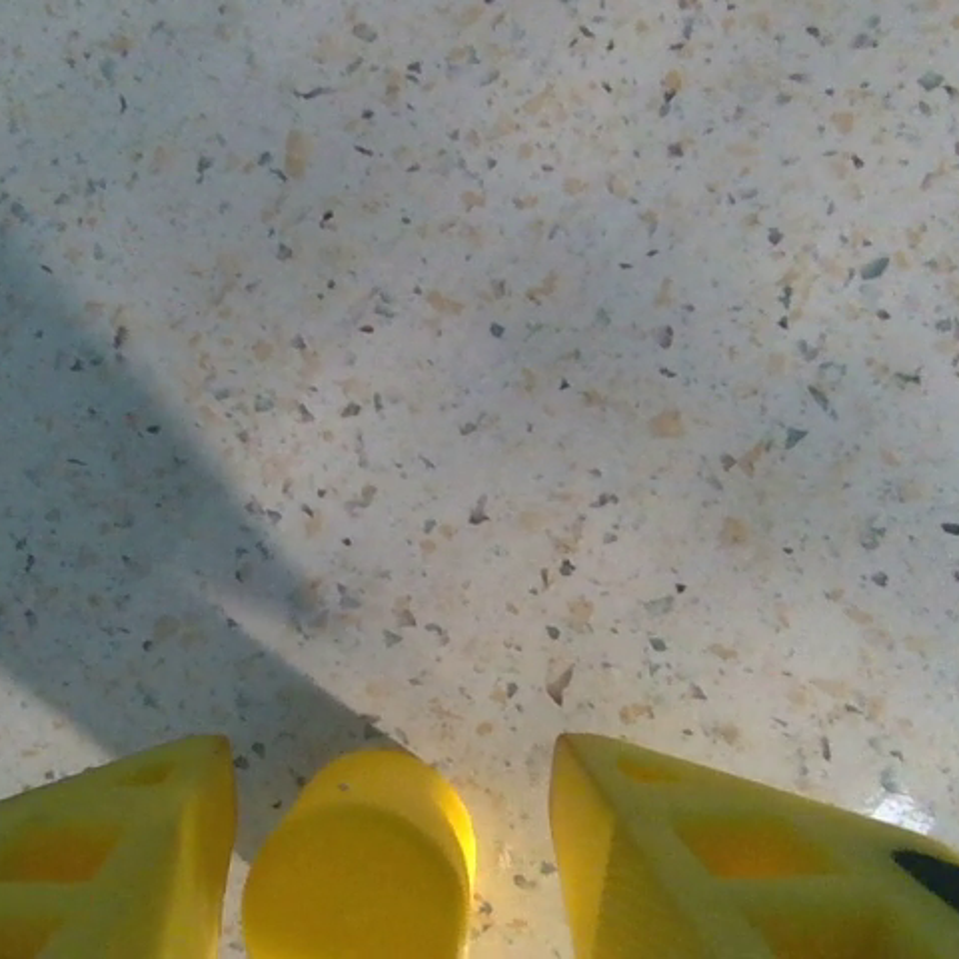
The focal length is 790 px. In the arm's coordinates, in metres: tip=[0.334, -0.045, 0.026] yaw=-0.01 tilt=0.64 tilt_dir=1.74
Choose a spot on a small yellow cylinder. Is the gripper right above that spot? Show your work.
Small yellow cylinder: pixel (362, 870)
Going straight down, the gripper lands at: (392, 778)
Gap right in the picture ≈ -0.002 m
Gap up in the picture ≈ -0.007 m
Picture right, in the arm's axes = (cos(yaw), sin(yaw)) = (cos(-0.01), sin(-0.01)) = (1.000, -0.010)
Picture up, in the arm's axes = (-sin(yaw), cos(yaw)) = (0.010, 1.000)
Move = gap right × picture right + gap up × picture up = -0.002 × (1.000, -0.010) + (-0.007) × (0.010, 1.000) = (-0.002, -0.007) m
Goal = tip + move = (0.334, -0.045) + (-0.002, -0.007) = (0.332, -0.052) m
Length of the move = √((-0.002)² + (-0.007)²) = 0.007 m
Lined up (within 0.02 m)? 0.007 < 0.02, so yes
